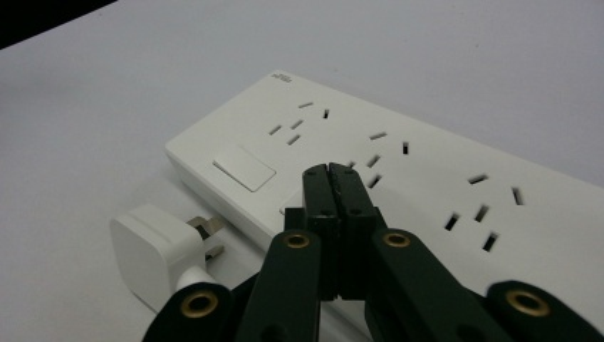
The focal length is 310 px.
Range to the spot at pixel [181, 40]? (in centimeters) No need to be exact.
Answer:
30 centimeters, roughly.
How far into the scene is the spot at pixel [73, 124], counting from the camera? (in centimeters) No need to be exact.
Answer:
About 22 centimeters.
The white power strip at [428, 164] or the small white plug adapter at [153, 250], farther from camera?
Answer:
I think the white power strip.
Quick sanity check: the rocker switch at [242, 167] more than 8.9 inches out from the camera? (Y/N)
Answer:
N
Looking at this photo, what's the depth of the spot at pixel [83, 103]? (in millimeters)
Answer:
243 millimeters from the camera.
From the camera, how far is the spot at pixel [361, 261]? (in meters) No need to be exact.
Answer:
The spot at pixel [361, 261] sits about 0.08 meters away.
